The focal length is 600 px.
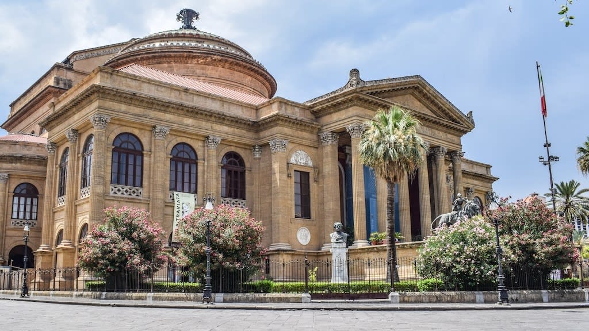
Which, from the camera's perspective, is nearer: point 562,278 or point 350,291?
point 350,291

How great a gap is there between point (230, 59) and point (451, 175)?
74.8 feet

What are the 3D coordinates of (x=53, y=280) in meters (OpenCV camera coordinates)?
(-12.40, 5.91, 30.91)

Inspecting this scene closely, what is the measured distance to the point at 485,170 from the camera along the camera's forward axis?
2411 inches

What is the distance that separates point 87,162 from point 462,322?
2557cm

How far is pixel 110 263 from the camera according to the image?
27406mm

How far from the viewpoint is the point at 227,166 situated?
38219mm

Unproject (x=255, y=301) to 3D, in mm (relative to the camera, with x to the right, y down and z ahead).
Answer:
(-1555, 5392, 23672)

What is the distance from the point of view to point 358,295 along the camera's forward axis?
24.0m

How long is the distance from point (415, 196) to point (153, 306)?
27.4m

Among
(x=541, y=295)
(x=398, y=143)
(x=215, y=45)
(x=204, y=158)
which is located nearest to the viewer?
(x=541, y=295)

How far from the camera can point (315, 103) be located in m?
39.3

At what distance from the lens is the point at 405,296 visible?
74.3ft

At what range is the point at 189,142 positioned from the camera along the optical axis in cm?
3659

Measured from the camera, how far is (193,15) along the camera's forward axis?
181 ft

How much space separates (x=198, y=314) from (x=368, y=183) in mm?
22423

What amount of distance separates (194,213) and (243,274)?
3.71m

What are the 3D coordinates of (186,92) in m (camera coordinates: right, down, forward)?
(-6.58, -4.45, 36.38)

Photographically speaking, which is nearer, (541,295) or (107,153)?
(541,295)

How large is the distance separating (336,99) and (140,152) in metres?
12.6

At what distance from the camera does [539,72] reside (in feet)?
124

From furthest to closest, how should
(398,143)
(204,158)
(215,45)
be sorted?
(215,45) → (204,158) → (398,143)
